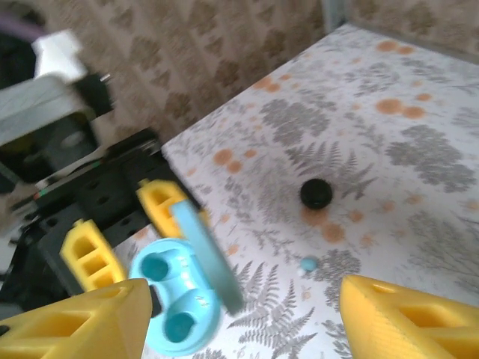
What length does the lid seen at column 221, row 278 have? No need to be exact.
My estimate is 5 cm.
Say the depth of the lid seen at column 221, row 278. No need to be exact.
Its depth is about 11 cm.
